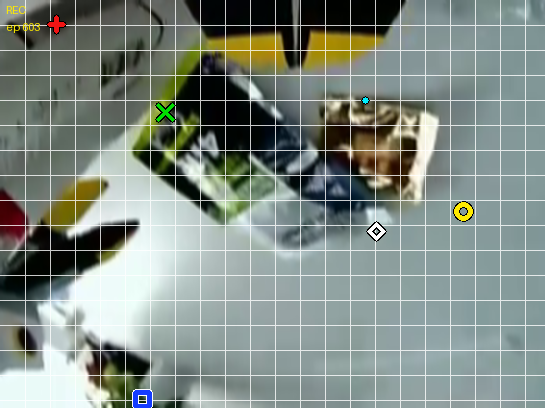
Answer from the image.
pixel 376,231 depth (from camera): 21.9 centimeters
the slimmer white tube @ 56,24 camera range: 10.2 centimeters
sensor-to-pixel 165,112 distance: 20.3 centimeters
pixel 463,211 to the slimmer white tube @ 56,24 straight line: 24.0 centimeters
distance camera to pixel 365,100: 15.8 centimeters
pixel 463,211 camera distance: 18.2 centimeters
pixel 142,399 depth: 70.4 centimeters
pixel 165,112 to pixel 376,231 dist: 16.3 centimeters
